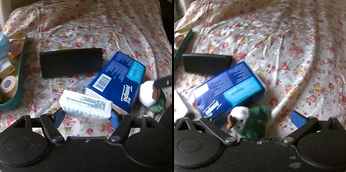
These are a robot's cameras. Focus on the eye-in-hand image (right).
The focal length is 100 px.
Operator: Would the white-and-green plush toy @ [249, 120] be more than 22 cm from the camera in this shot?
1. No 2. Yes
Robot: 1
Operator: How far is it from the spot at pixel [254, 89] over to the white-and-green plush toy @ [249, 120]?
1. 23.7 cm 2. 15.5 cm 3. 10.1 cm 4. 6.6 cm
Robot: 4
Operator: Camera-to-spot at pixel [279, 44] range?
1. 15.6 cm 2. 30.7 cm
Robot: 2
